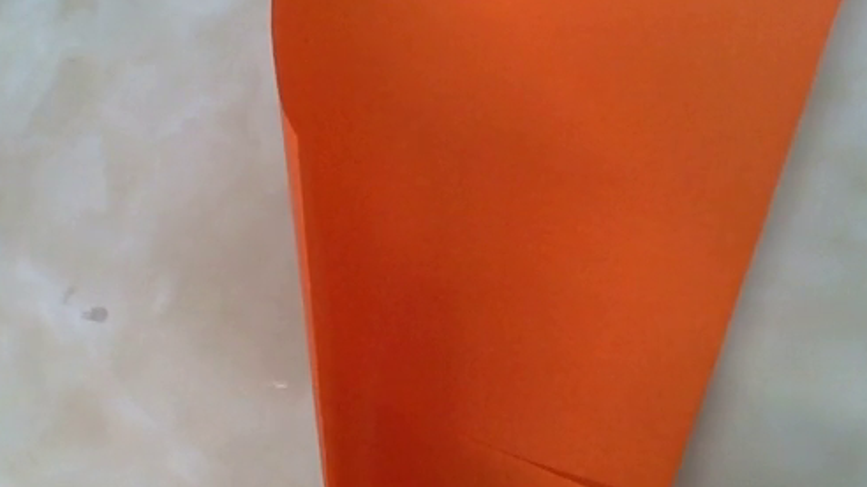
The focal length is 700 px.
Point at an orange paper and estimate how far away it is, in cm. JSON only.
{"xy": [545, 97], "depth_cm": 11.8}
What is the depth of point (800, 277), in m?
0.102
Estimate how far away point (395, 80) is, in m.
0.129
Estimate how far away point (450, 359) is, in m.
0.114
